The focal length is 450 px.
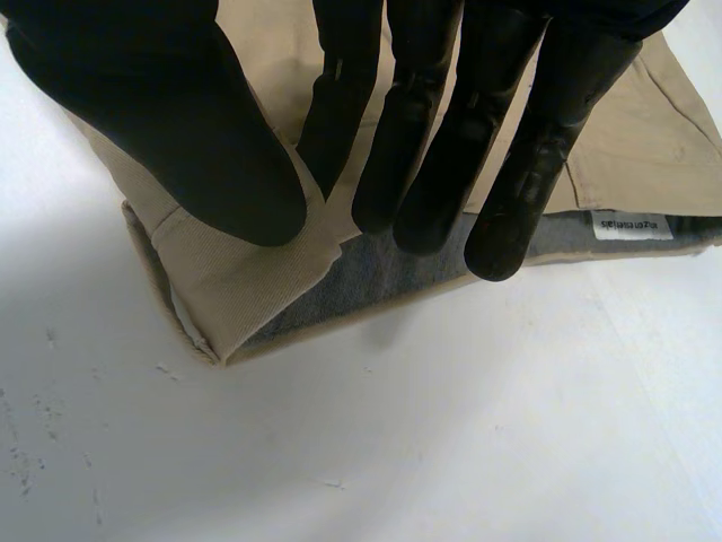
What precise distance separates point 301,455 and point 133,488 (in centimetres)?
4.9

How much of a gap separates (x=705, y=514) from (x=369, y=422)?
192mm

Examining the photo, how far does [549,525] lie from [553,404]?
0.157ft

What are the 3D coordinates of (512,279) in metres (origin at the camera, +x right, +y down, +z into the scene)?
(0.073, 0.006, 0.209)

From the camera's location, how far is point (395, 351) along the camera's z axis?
0.171 m

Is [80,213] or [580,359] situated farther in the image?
[580,359]

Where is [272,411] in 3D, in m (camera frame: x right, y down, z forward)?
(-0.028, 0.047, 0.145)

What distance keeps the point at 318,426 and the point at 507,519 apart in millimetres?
86

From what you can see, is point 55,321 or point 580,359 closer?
point 55,321

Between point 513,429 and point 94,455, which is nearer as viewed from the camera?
point 94,455

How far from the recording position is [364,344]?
166mm

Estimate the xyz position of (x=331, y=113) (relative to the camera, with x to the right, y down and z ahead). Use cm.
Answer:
(-0.9, -5.1, 14.7)

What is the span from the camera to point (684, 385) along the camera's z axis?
241mm

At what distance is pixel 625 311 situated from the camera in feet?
0.779

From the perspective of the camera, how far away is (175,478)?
0.422 ft

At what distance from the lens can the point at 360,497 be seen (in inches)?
5.86

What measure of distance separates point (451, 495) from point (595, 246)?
157 mm

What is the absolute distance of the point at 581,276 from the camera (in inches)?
9.08

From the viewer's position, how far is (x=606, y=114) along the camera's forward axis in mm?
286

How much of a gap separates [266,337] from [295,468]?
4.3cm

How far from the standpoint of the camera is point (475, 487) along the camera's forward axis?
0.551 ft
